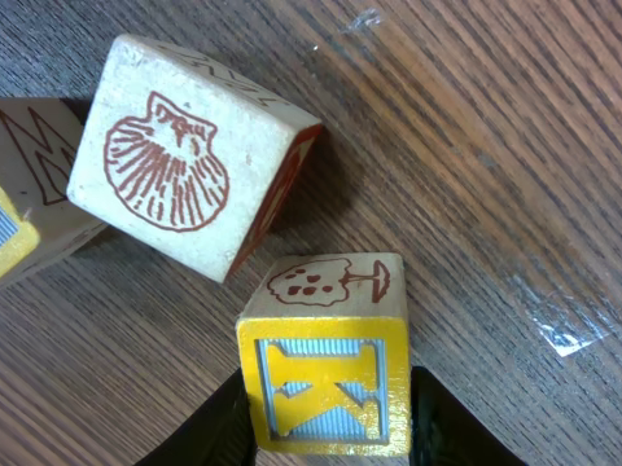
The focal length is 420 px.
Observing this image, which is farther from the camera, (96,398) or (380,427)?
(96,398)

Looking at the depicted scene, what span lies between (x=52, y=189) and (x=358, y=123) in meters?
0.061

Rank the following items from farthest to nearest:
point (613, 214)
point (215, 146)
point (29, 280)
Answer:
1. point (29, 280)
2. point (613, 214)
3. point (215, 146)

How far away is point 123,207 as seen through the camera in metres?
0.071

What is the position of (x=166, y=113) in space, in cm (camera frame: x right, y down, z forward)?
(-2.2, -1.8, 6.5)

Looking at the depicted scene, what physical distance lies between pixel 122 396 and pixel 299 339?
7.8 centimetres

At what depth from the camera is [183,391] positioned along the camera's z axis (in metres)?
0.119

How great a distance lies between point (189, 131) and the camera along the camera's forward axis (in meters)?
0.065

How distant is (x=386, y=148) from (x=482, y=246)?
3.1cm

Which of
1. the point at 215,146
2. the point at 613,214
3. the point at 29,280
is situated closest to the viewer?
the point at 215,146

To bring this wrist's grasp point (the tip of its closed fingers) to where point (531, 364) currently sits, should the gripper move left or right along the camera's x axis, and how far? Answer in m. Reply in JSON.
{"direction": "right", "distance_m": 0.049}

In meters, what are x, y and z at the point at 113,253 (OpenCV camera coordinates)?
(-0.050, 0.005, 0.109)

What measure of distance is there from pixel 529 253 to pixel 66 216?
0.096m

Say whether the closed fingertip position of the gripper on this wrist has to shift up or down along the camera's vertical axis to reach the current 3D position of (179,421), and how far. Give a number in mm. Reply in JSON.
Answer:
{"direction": "down", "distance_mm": 20}

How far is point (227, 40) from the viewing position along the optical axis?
0.089 meters

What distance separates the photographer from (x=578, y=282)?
9.2 cm

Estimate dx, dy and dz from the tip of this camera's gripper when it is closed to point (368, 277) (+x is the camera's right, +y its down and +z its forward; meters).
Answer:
(0.007, -0.025, -0.010)

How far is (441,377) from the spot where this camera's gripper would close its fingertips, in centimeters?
3.0

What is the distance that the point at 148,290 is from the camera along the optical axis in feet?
0.363

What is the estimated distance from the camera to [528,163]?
3.39 inches

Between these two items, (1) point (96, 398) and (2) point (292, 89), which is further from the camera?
(1) point (96, 398)

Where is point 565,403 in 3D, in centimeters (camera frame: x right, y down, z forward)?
(6.4, 4.3, 10.1)

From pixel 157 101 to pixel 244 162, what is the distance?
0.052 ft

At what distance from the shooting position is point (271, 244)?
0.331ft

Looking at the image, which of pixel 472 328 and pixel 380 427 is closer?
pixel 380 427

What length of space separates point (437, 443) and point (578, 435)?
62 millimetres

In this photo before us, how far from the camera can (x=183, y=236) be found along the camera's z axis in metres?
0.071
